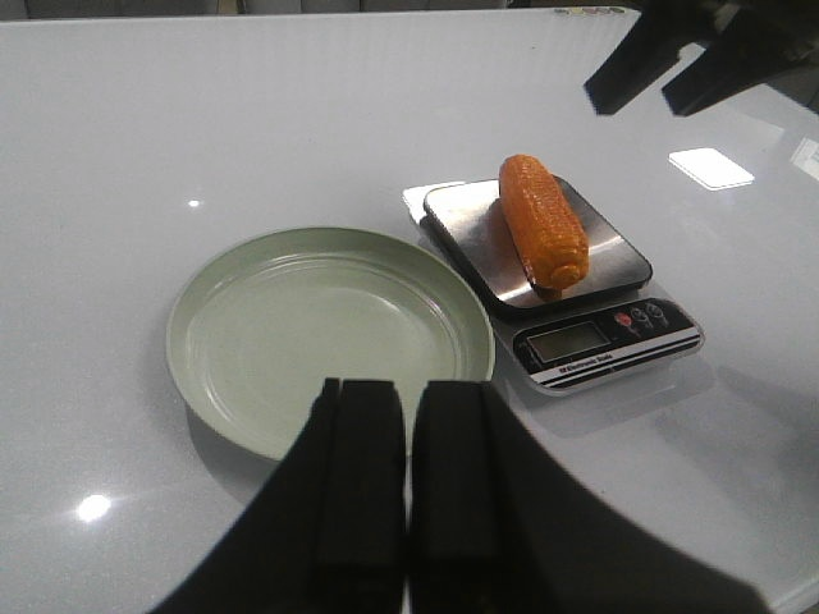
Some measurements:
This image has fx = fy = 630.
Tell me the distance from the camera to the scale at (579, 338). 418 mm
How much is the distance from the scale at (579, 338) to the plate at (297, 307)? 190 mm
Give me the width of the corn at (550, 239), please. 43 mm
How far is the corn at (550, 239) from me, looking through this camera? 406 mm
